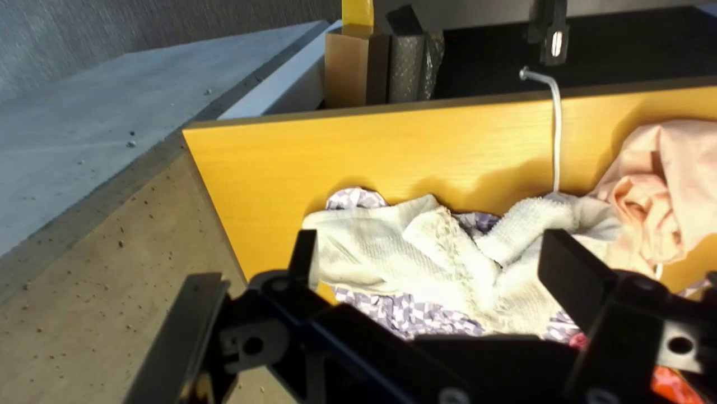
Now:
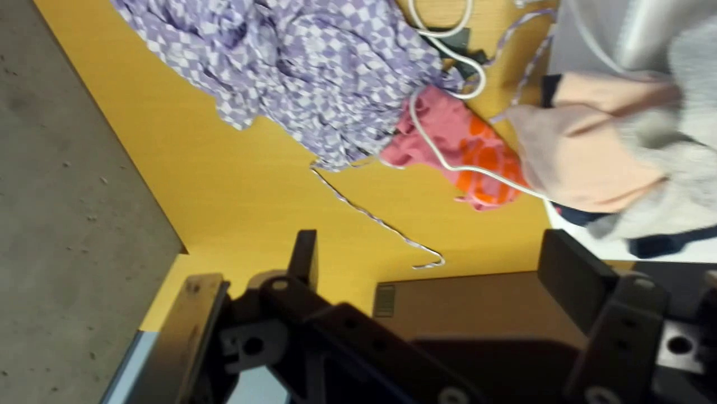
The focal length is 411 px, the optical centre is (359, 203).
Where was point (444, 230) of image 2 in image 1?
out of view
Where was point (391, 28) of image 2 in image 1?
hidden
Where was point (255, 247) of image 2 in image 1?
out of view
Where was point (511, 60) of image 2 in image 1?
hidden
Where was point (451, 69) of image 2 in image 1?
hidden
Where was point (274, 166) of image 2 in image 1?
hidden
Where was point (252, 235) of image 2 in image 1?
out of view
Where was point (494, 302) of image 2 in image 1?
out of view
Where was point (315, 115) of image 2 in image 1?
hidden
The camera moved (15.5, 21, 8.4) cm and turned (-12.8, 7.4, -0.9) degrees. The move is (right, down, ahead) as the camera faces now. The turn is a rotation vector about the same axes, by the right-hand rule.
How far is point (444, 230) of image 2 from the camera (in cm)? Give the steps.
Same point in image 1: out of view, so can't triangulate
Depth by eye ~ 75.7 cm
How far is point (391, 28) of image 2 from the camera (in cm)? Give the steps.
Same point in image 1: hidden, so can't triangulate
Depth by eye ~ 48.9 cm
